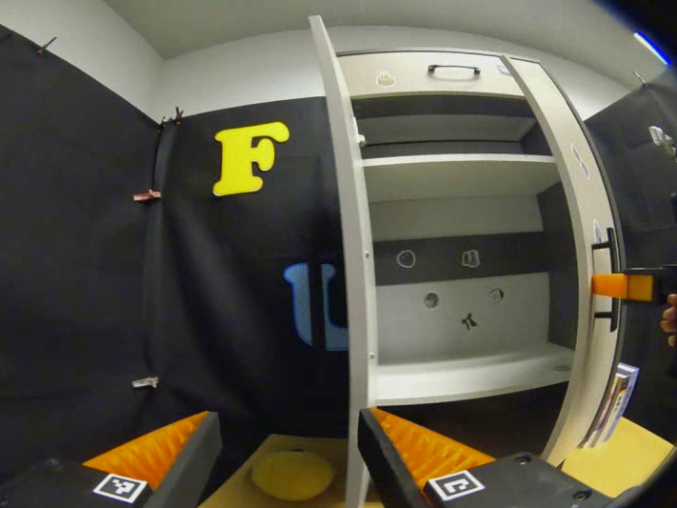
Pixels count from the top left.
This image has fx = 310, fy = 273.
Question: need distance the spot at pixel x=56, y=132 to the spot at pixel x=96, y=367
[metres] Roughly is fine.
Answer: Around 0.74 m.

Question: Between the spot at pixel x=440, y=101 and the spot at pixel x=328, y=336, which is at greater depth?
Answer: The more distant is the spot at pixel x=328, y=336.

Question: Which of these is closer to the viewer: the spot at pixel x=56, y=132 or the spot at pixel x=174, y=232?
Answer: The nearer one is the spot at pixel x=56, y=132.

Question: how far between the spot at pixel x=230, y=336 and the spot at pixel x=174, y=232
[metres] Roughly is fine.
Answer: 0.44 m

